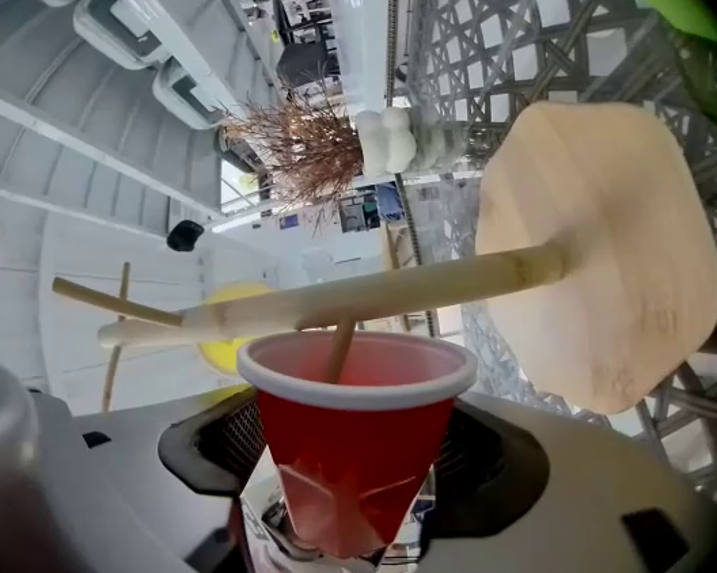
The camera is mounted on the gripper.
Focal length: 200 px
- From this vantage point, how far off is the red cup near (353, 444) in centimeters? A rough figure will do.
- 5 cm.
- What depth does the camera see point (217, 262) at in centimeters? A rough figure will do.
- 257 cm.
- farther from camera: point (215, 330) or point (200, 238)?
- Point (200, 238).
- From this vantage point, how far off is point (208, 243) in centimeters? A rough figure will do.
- 230 cm.
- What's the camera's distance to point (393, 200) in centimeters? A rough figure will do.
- 125 cm.
